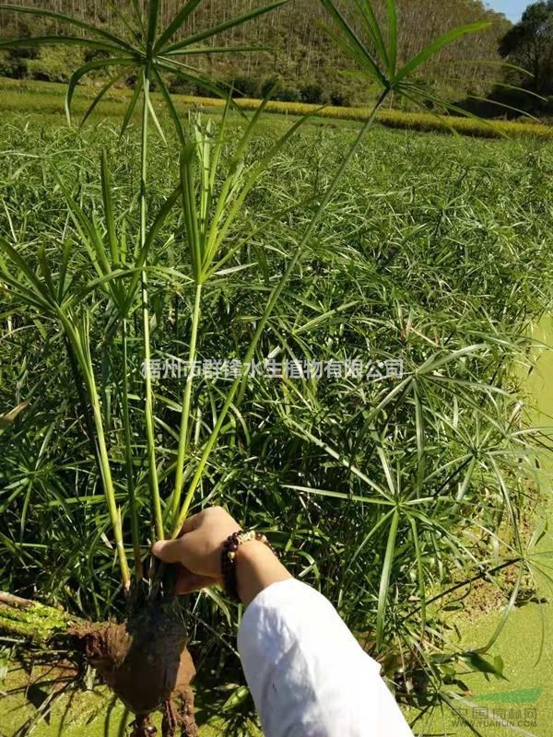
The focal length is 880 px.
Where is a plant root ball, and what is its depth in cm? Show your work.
Position in the image: (144, 657)
Opposite edges: (126, 623), (167, 700)
Apparent size = sqrt((167 - 126)^2 + (700 - 623)^2) = 87 px
Actual size ≈ 9.3 cm
Depth = focal length * actual size / apparent size = 880 * 9.3 / 87 = 94.1 cm
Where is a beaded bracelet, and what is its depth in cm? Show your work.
Position in the image: (231, 557)
Opposite edges: (225, 590), (251, 530)
Apparent size = sqrt((251 - 225)^2 + (590 - 530)^2) = 65 px
Actual size ≈ 6.5 cm
Depth = focal length * actual size / apparent size = 880 * 6.5 / 65 = 88.0 cm
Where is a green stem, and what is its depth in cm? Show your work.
Position in the image: (147, 329)
Opposite edges: (147, 75), (158, 535)
Apparent size = sqrt((158 - 147)^2 + (535 - 75)^2) = 460 px
Actual size ≈ 51.9 cm
Depth = focal length * actual size / apparent size = 880 * 51.9 / 460 = 99.3 cm
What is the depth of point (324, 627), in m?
0.716
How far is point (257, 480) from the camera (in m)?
1.225
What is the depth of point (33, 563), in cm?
130.3
